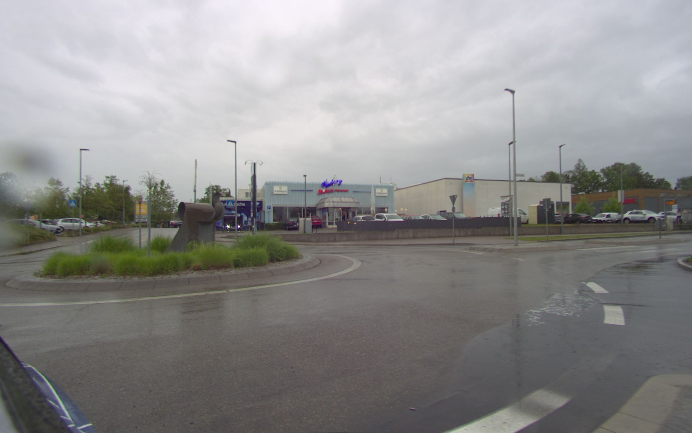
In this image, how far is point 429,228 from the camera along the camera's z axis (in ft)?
101

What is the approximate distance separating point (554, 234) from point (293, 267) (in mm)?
25256

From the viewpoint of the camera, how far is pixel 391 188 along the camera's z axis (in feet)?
171

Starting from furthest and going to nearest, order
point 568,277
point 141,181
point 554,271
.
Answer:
point 141,181
point 554,271
point 568,277

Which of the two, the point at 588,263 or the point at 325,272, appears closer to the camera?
the point at 325,272

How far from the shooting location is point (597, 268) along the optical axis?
10.3m

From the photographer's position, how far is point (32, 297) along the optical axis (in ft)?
26.1

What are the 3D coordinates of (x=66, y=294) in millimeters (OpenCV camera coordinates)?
(-6126, 1722, 8026)

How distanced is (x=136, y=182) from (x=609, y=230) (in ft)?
120

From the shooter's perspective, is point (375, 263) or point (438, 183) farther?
point (438, 183)

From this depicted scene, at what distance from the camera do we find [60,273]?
31.9 ft

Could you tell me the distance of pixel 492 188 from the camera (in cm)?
5210

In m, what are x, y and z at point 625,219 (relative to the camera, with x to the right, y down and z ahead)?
(28.79, 0.39, 36.28)

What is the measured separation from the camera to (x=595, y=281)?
846 cm

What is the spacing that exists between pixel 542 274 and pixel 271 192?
40411 millimetres

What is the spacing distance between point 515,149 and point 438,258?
31.1 ft

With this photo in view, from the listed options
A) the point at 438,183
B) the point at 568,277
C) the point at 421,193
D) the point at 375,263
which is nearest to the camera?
the point at 568,277

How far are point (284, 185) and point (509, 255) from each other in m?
36.7

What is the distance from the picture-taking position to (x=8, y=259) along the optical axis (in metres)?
21.2

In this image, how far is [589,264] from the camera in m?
10.9

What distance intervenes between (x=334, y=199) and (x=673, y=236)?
31237 millimetres

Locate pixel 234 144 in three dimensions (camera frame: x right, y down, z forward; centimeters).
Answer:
(-904, -584, 3069)

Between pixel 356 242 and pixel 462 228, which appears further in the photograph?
pixel 462 228
